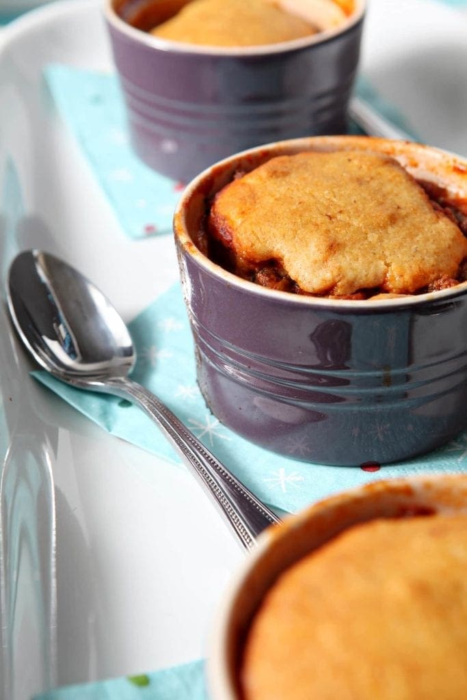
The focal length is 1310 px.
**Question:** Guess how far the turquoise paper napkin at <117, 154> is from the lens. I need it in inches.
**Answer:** 20.8 inches

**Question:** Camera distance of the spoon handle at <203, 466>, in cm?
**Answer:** 35.7 centimetres

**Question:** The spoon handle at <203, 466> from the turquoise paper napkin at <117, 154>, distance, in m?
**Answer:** 0.207 metres

